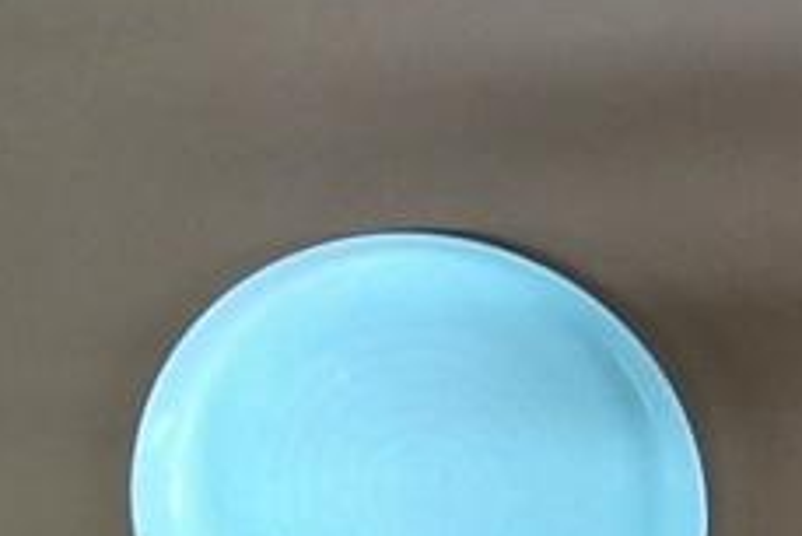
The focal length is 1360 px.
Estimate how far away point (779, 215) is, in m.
0.421
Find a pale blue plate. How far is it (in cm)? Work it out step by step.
Location: (425, 509)
Edges: (131, 506), (705, 506)
Apparent size = 705 - 131 = 574 px
Physical size: about 18.6 cm
Depth = focal length * physical size / apparent size = 1360 * 18.6 / 574 = 44.1 cm
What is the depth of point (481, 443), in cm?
44.0
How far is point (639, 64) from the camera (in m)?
0.417
